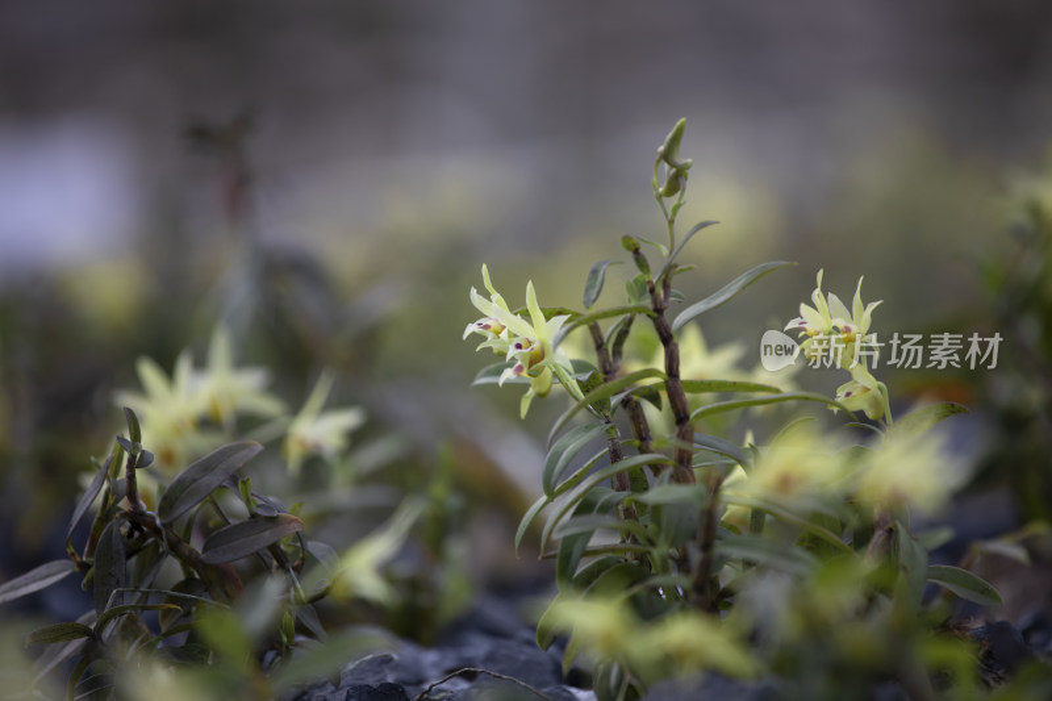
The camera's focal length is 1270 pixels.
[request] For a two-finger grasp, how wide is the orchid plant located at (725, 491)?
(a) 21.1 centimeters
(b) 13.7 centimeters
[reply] b
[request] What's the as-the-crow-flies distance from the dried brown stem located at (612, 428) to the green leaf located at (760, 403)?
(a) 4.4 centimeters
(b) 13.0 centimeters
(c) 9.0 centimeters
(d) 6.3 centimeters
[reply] a
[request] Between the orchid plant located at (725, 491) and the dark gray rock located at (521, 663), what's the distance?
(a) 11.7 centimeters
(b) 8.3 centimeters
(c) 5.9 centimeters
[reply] a
